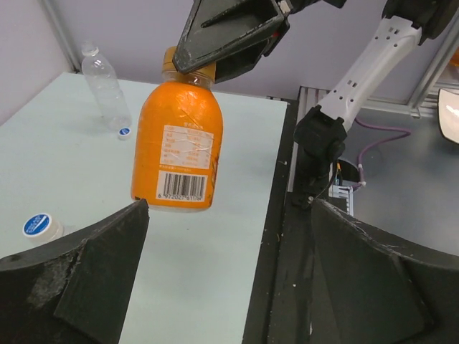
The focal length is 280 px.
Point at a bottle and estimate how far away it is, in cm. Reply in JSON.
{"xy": [181, 122], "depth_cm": 18.4}
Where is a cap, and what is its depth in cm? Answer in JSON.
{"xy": [41, 228], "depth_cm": 28.2}
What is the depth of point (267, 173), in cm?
60.4
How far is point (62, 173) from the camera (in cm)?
60.3
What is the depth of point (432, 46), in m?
0.633
